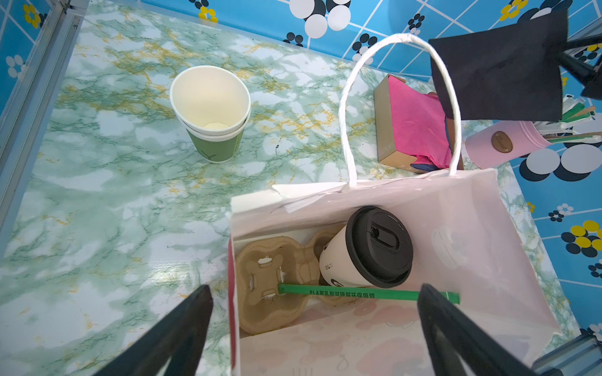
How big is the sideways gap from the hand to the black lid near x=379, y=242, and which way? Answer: Right 8 cm
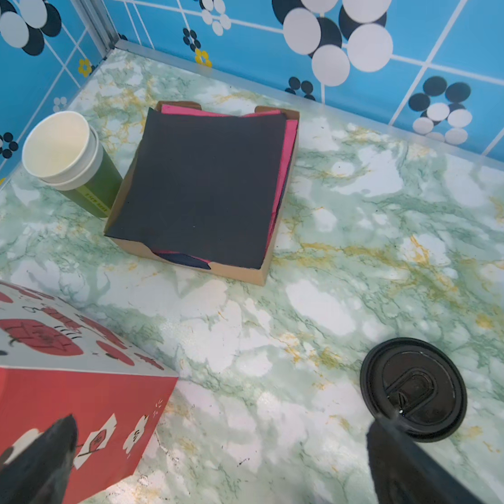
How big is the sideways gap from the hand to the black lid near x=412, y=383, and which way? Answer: Right 19 cm
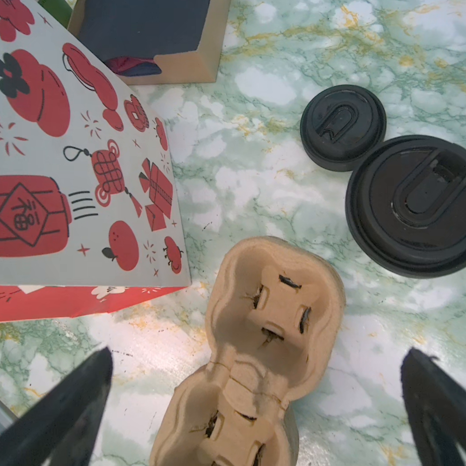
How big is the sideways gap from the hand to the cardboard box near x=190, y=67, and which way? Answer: Left 7 cm
